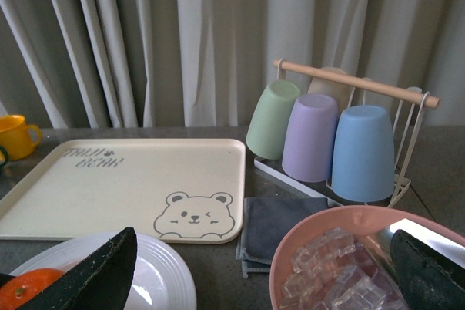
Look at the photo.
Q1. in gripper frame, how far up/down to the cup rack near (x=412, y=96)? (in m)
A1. down 0.039 m

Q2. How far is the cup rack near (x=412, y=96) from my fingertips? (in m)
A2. 0.353 m

